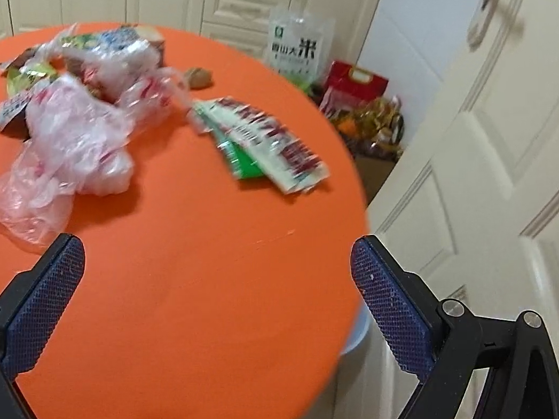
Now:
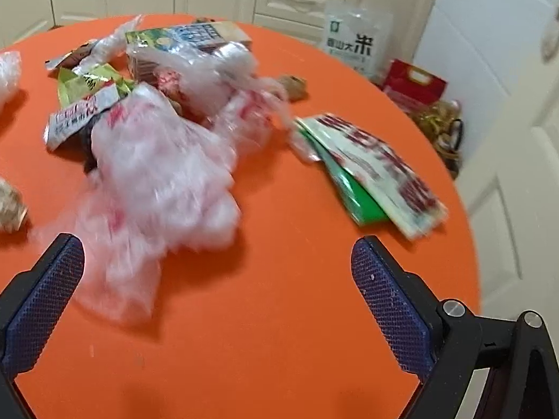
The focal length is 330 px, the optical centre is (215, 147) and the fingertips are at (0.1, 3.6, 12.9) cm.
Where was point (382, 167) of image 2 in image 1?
[265, 134]
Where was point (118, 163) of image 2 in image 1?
[42, 130]
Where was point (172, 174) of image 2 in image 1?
[80, 136]
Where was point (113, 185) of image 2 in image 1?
[38, 146]
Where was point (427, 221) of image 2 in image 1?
[307, 178]
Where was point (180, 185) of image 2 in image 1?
[85, 143]
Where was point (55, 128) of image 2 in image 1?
[3, 113]
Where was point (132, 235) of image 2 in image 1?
[49, 178]
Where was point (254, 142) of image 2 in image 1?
[152, 116]
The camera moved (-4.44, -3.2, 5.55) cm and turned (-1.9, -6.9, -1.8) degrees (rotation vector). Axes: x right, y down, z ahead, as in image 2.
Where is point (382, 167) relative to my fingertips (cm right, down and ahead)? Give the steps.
In image 1: (265, 134)
Lens distortion: too large to triangulate
Estimated depth ≈ 21.7 cm
Right of the camera ≈ 12.0 cm
Down from the camera ≈ 1.5 cm
Offset = (right, down, depth) - fingertips = (12.0, 1.5, 21.7) - (0.1, 3.6, 12.9) = (11.9, -2.1, 8.8) cm
Between the fingers? no
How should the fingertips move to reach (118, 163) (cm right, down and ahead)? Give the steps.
In image 1: (42, 130)
Lens distortion: too large to triangulate
Estimated depth ≈ 16.4 cm
Right of the camera ≈ -5.0 cm
Down from the camera ≈ 0.8 cm
Offset = (right, down, depth) - fingertips = (-5.0, 0.8, 16.4) - (0.1, 3.6, 12.9) = (-5.1, -2.8, 3.5) cm
Between the fingers? no
